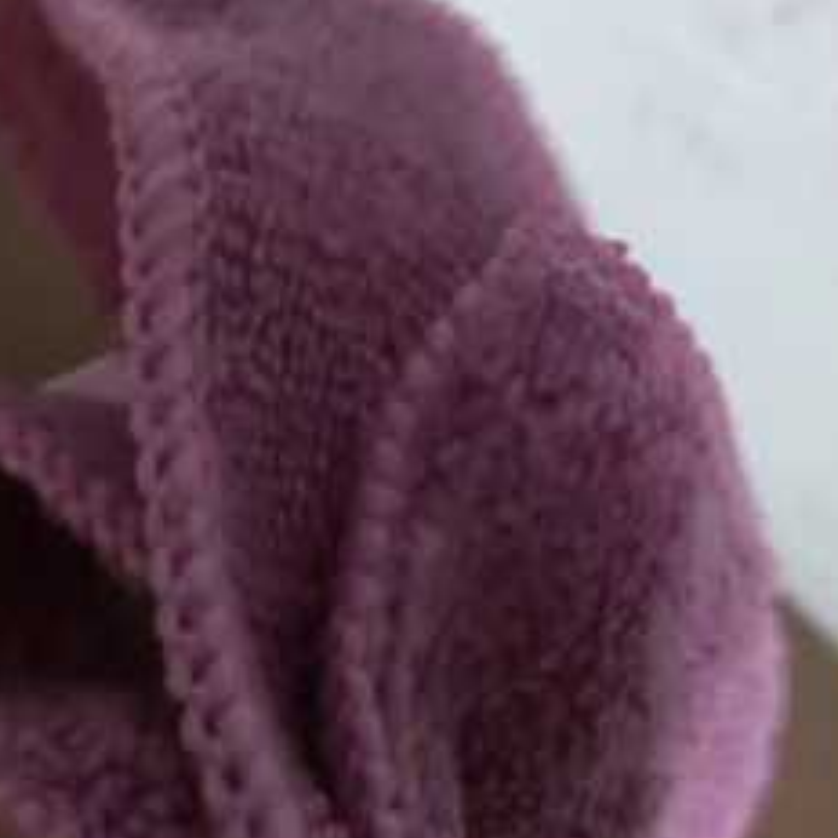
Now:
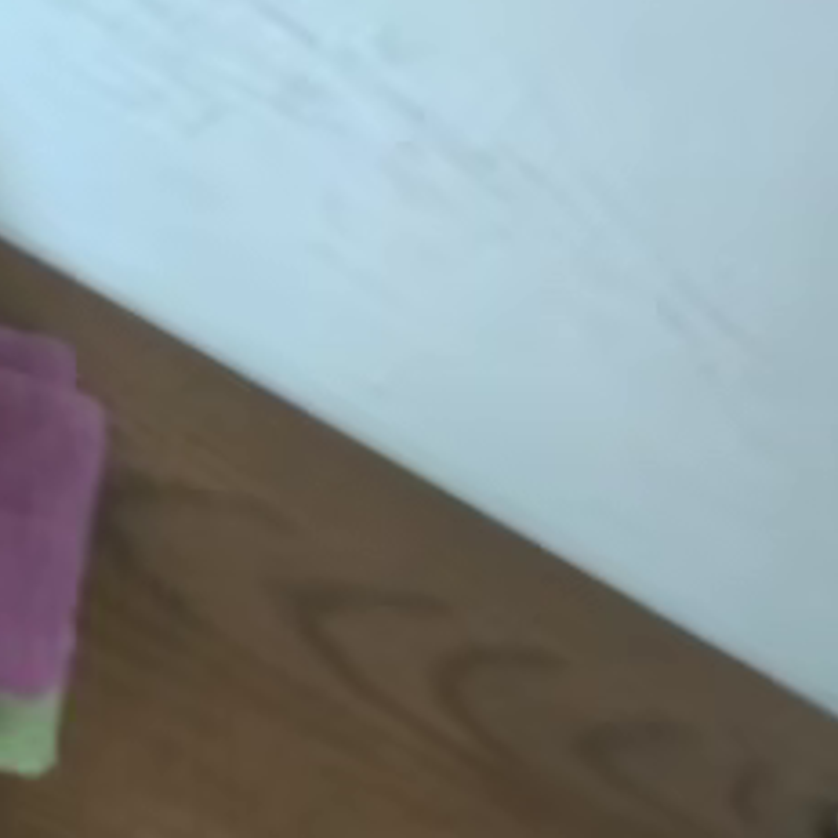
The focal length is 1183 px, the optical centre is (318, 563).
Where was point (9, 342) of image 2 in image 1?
hidden
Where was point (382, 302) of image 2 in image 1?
out of view
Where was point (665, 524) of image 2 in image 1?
out of view
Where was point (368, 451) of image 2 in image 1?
[803, 609]
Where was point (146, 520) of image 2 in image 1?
hidden
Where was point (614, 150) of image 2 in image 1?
out of view
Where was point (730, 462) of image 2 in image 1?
out of view
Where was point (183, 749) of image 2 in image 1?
out of view
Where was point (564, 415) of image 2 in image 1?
out of view
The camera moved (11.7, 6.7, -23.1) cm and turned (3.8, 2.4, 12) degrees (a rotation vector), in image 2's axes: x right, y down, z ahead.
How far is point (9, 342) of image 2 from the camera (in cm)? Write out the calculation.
Match in image 1: hidden, so can't triangulate
Depth by eye ≈ 37.4 cm
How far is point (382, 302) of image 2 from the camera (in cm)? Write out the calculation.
Match in image 1: out of view, so can't triangulate
Depth by eye ≈ 56.8 cm
